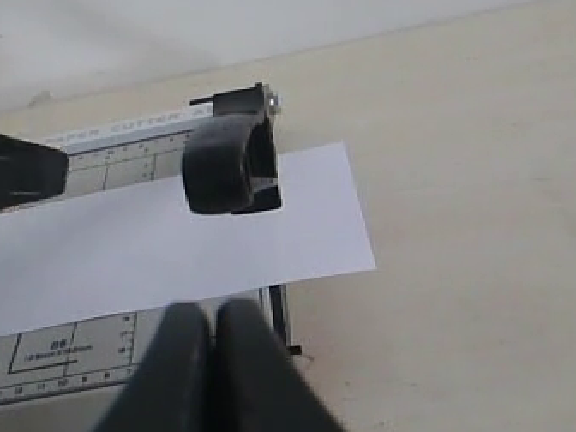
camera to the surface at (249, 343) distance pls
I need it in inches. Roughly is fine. 4in
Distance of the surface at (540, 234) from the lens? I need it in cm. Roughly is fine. 45cm
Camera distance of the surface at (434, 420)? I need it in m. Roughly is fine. 0.37m
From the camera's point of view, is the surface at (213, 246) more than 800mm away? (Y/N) N
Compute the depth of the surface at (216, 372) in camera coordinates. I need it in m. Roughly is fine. 0.10m
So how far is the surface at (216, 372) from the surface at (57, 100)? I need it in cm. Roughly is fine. 64cm
